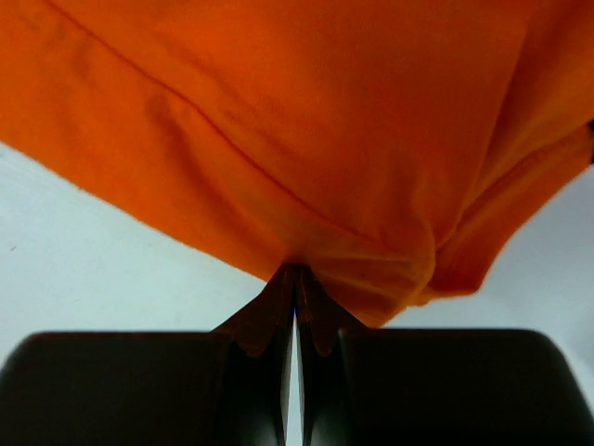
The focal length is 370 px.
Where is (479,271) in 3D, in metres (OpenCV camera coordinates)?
(0.074, 0.020, 0.145)

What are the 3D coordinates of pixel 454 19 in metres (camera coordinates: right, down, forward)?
(0.041, -0.052, 0.093)

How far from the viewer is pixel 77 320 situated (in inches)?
7.66

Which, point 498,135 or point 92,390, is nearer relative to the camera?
point 92,390

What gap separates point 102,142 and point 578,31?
0.460 ft

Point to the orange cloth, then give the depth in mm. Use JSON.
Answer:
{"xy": [279, 111], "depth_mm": 111}

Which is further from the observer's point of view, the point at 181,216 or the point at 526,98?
the point at 181,216

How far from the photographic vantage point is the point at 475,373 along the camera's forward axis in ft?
0.101

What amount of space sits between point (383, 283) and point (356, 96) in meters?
0.076

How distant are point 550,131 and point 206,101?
10.5 centimetres

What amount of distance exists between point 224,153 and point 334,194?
39 millimetres

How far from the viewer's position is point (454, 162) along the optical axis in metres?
0.116

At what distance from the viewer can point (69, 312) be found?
190 millimetres

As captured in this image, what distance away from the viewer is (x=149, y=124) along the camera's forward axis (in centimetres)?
11.7

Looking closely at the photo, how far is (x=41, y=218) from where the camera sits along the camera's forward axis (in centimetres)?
14.3

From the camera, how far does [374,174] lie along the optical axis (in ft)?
0.391

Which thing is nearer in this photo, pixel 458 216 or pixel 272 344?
pixel 272 344

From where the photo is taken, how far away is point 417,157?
11.6 centimetres
